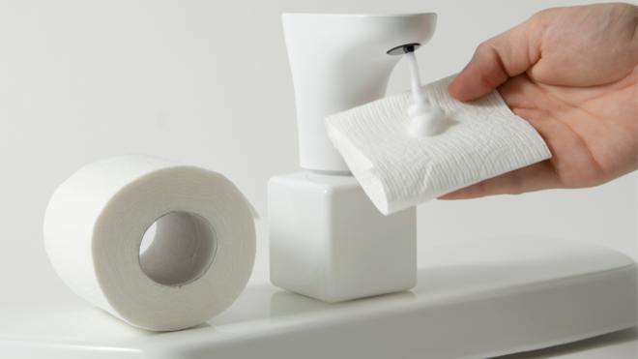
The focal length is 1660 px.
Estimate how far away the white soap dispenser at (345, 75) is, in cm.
102.9
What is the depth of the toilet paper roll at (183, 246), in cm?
96.4
